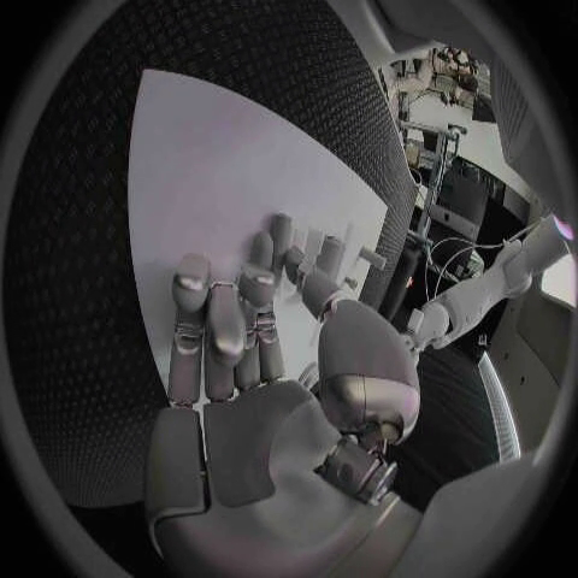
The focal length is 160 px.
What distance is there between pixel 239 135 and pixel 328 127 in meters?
0.10

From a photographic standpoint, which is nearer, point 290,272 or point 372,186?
point 290,272

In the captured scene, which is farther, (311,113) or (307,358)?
(307,358)

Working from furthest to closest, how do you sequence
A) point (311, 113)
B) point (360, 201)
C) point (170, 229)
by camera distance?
point (360, 201)
point (311, 113)
point (170, 229)

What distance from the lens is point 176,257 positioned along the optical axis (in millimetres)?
88

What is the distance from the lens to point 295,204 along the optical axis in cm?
13.4

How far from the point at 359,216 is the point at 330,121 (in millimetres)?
123

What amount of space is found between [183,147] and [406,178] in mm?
506

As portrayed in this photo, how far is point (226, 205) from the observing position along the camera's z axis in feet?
0.32

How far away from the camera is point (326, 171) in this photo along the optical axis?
0.14 metres

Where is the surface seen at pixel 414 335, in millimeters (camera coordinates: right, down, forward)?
(351, 100, 349)

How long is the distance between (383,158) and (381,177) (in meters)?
0.03

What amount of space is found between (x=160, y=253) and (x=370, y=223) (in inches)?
11.52

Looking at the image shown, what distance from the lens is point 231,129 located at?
0.258ft

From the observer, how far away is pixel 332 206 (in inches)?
6.62

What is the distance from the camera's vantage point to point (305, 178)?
0.13 meters

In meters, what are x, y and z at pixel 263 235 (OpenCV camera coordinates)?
(-0.017, -0.033, 0.122)

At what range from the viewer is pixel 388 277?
539 millimetres

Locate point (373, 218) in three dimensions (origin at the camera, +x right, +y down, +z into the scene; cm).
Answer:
(16.1, -10.2, 25.7)

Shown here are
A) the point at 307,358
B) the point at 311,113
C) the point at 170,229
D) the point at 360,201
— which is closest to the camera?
the point at 170,229

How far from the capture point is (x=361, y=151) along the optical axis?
17.2 cm

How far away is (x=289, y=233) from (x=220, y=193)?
0.06m

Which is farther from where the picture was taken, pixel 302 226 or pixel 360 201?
pixel 360 201
